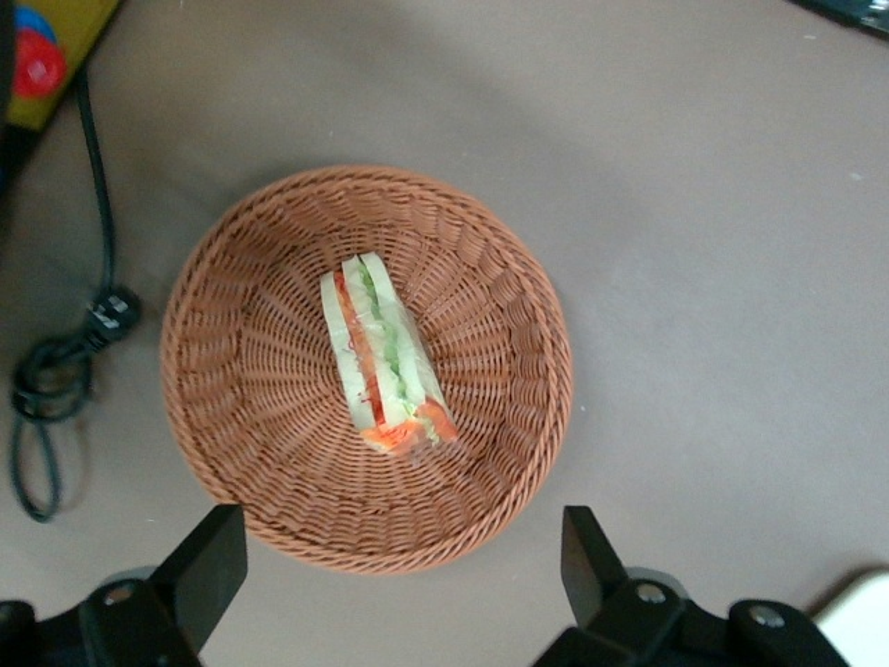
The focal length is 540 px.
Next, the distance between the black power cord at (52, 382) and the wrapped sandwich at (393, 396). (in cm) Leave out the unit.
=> 33.4
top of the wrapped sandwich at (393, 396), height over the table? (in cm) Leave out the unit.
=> 13.3
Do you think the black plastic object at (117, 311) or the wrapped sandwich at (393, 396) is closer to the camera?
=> wrapped sandwich
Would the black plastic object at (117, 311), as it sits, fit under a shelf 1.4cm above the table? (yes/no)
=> No.
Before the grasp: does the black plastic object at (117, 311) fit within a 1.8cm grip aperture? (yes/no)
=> No.
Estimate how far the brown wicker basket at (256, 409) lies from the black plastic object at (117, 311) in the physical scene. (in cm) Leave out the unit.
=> 12.9
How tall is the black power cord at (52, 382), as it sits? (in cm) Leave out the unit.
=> 3.1
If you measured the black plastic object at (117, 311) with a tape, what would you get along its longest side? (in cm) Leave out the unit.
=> 5.1
